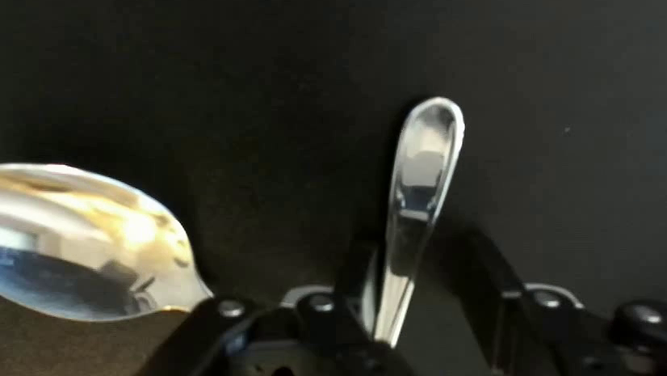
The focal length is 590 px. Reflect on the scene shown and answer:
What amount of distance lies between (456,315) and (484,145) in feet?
0.16

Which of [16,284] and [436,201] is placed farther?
[436,201]

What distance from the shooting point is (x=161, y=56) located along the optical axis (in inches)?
5.65

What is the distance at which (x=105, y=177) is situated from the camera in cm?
15.0

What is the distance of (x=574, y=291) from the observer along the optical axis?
0.595 ft

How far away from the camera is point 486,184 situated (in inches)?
6.56

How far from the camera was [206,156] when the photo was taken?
0.15m

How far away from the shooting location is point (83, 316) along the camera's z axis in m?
0.14

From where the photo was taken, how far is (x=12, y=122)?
142 millimetres

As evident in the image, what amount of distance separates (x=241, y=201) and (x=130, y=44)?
0.05 metres

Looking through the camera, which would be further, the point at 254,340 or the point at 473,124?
the point at 473,124

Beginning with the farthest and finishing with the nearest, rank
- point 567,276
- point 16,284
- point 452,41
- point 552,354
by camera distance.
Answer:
point 567,276 > point 452,41 > point 16,284 > point 552,354

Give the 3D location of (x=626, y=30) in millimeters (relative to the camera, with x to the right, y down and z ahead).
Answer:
(76, -41, 159)

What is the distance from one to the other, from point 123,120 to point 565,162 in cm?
11.9

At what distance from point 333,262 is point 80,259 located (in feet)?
0.22

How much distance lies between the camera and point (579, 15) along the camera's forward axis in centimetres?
15.6

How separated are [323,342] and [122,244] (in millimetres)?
55

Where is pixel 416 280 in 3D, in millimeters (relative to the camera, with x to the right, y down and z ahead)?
(20, 22, 140)

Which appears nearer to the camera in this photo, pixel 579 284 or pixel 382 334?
pixel 382 334

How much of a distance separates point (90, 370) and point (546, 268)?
137 mm

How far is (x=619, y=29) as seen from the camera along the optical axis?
15.9 centimetres

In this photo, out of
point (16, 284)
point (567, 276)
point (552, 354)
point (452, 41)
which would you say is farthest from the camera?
point (567, 276)

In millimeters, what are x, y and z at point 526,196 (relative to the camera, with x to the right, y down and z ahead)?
(55, 3, 170)
